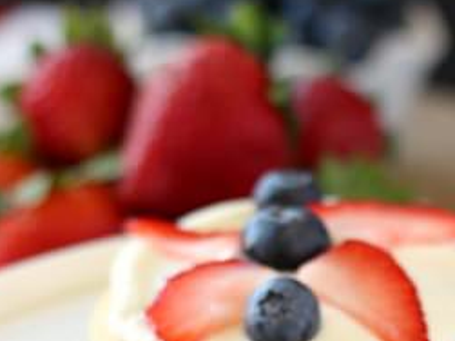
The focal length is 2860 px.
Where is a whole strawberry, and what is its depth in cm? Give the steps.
Position in the image: (202, 131)
Edges: (136, 211), (258, 60)
Size in pixels = √((258 − 136)² + (211 − 60)²) = 194 px
True size ≈ 4.2 cm
Distance from the camera = focal length × true size ÷ size in pixels = 2860 × 4.2 ÷ 194 = 61.9 cm
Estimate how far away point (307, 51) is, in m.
0.751
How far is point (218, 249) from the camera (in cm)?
52.4
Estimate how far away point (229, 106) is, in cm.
62.1
